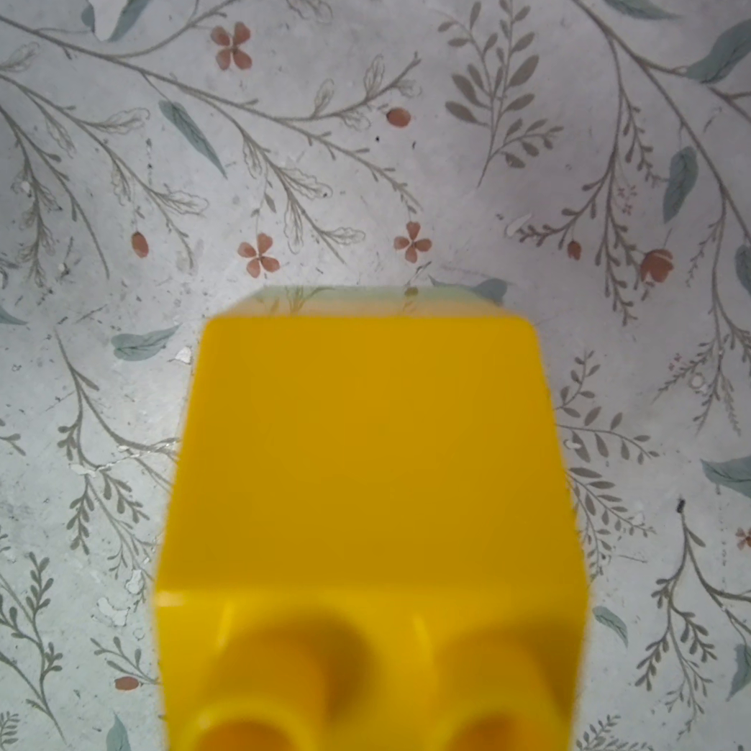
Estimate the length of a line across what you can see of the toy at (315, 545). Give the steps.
Real size ~ 5.1 cm
Edge pixels: (165, 545), (578, 545)
Size in pixels = 578 - 165 = 413 px
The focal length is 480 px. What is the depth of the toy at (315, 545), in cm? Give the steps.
Distance = focal length * real size / size in pixels = 480 * 5.1 / 413 = 5.9 cm
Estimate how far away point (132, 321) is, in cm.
17.8
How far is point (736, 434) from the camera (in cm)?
18.9
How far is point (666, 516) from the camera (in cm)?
19.6
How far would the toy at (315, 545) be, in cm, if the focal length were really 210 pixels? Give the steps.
Distance = focal length * real size / size in pixels = 210 * 5.1 / 413 = 2.6 cm
